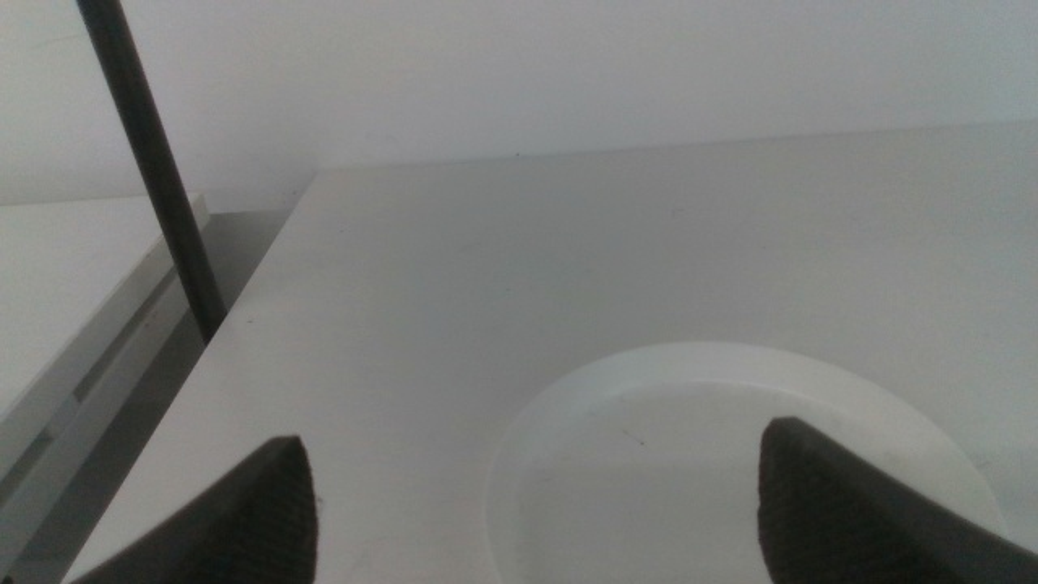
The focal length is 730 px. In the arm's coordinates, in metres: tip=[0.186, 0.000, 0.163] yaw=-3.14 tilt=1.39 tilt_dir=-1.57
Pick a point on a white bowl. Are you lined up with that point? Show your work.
White bowl: at (730, 472)
Where the gripper would land if lowered straight down: below the picture
Error right in the picture ≈ 0.079 m
Error up in the picture ≈ 0.136 m
Picture right, in the arm's axes = (cos(yaw), sin(yaw)) = (cos(-3.14), sin(-3.14)) = (-1.000, -0.002)
Picture up, in the arm's axes = (-sin(yaw), cos(yaw)) = (0.002, -1.000)
Move = error right × picture right + error up × picture up = 0.079 × (-1.000, -0.002) + 0.136 × (0.002, -1.000) = (-0.079, -0.136) m
New position = tip + move = (0.186, 0.000) + (-0.079, -0.136) = (0.107, -0.136) m
Length of the move = √((-0.079)² + (-0.136)²) = 0.157 m
Lined up (within 0.02 m)? 0.157 ≥ 0.02, so no
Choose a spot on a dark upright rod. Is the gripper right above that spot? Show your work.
Dark upright rod: at (154, 163)
Where the gripper would land if lowered straight down: below the picture
Error right in the picture ≈ -0.197 m
Error up in the picture ≈ 0.285 m
Picture right, in the arm's axes = (cos(yaw), sin(yaw)) = (cos(-3.14), sin(-3.14)) = (-1.000, -0.002)
Picture up, in the arm's axes = (-sin(yaw), cos(yaw)) = (0.002, -1.000)
Move = error right × picture right + error up × picture up = -0.197 × (-1.000, -0.002) + 0.285 × (0.002, -1.000) = (0.198, -0.285) m
New position = tip + move = (0.186, 0.000) + (0.198, -0.285) = (0.384, -0.285) m
Length of the move = √(0.198² + (-0.285)²) = 0.347 m
Lined up (within 0.02 m)? 0.347 ≥ 0.02, so no
